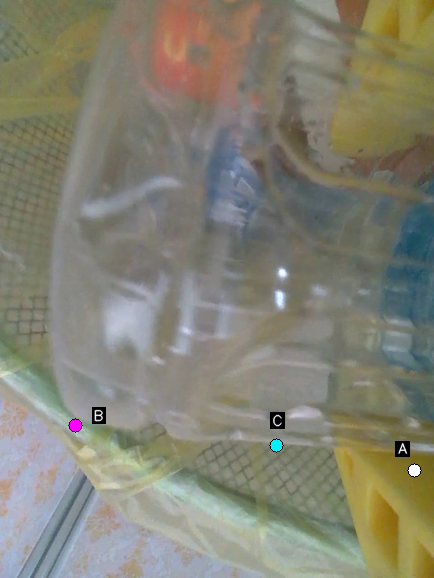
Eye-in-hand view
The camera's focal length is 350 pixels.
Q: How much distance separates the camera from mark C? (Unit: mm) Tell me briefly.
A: Somewhere near 109 millimeters.
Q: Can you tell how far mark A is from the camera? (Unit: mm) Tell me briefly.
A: Mark A sits about 65 millimeters away.
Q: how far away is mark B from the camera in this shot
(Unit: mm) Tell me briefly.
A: That's 89 millimeters.
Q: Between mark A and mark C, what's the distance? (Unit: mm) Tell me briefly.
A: roughly 50 millimeters
